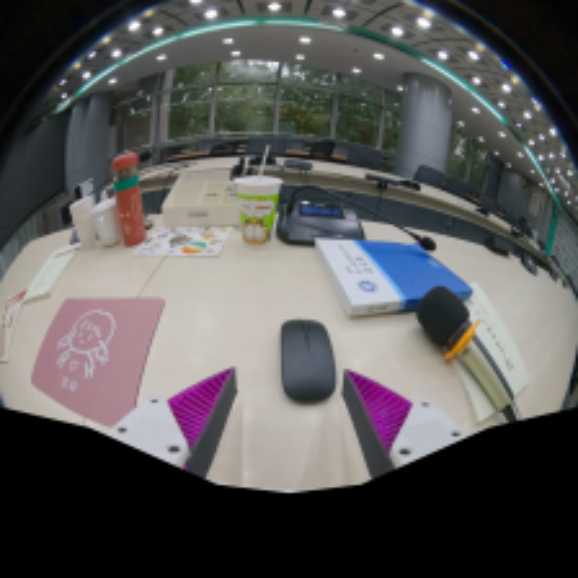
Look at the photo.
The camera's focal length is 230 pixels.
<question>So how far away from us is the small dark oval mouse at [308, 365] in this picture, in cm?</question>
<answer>21.9 cm</answer>
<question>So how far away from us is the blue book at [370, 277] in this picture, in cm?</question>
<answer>35.4 cm</answer>
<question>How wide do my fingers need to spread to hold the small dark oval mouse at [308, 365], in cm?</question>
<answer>5.4 cm</answer>
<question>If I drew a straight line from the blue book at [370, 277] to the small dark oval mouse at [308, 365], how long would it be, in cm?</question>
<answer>20.1 cm</answer>
